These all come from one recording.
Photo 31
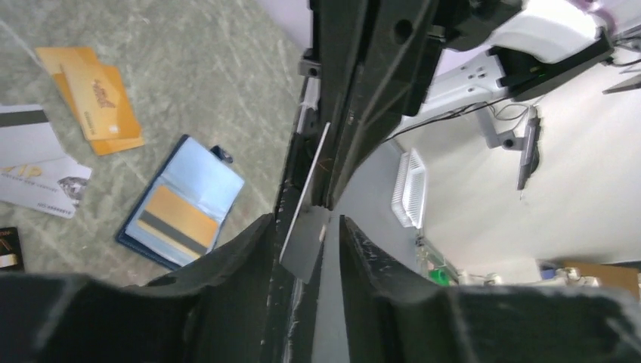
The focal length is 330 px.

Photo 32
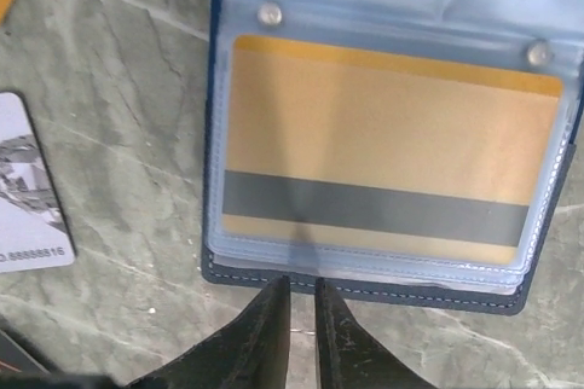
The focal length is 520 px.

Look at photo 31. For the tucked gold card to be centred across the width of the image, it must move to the right.
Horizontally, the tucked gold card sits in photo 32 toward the right.
